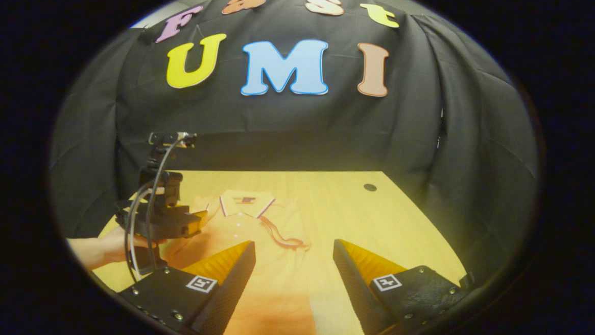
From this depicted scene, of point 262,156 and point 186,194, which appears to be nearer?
point 186,194

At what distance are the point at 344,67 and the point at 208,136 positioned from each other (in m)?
0.67

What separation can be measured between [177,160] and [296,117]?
635 mm

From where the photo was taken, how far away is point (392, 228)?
37.6 cm

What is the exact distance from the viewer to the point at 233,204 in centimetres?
45.4

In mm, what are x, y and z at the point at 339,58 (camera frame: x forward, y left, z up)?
(515, -177, 518)

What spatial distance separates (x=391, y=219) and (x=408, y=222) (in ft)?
0.20

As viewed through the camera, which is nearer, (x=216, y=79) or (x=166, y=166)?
(x=216, y=79)

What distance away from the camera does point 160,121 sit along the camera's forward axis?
1.892 feet

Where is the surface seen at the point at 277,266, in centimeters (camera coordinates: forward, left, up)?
(27.9, 4.2, -23.3)

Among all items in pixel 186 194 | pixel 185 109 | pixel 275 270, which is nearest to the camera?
pixel 275 270

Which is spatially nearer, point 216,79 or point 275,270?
point 275,270

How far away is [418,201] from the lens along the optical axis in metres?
0.67

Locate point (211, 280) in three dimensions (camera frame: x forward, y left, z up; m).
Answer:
(0.061, 0.049, -0.072)

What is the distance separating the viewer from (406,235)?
1.135ft

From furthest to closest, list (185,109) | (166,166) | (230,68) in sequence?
1. (166,166)
2. (185,109)
3. (230,68)

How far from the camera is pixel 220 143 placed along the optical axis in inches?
25.73

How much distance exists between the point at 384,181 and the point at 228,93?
78.3cm

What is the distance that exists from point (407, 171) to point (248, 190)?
709mm

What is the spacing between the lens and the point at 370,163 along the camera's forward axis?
70.7cm

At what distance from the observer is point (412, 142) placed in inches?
23.87

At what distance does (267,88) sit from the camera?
22.72 inches

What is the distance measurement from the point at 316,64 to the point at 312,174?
1.730 feet
